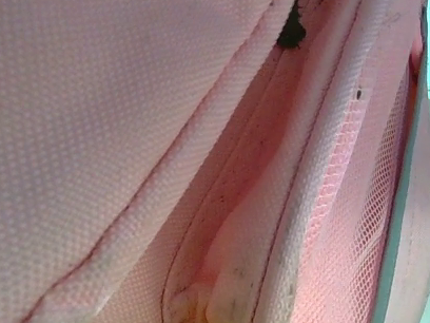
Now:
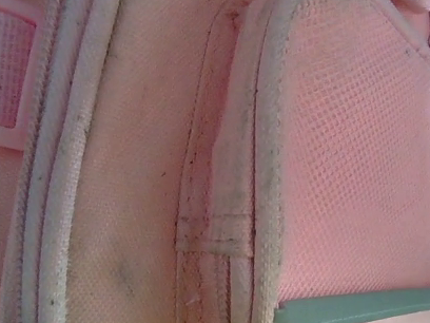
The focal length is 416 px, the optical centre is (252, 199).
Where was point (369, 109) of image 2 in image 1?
out of view
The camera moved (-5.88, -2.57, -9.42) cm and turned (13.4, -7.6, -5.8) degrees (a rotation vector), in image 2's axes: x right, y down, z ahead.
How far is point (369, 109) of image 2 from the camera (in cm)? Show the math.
Match in image 1: out of view, so can't triangulate
Depth by eye: about 12.1 cm
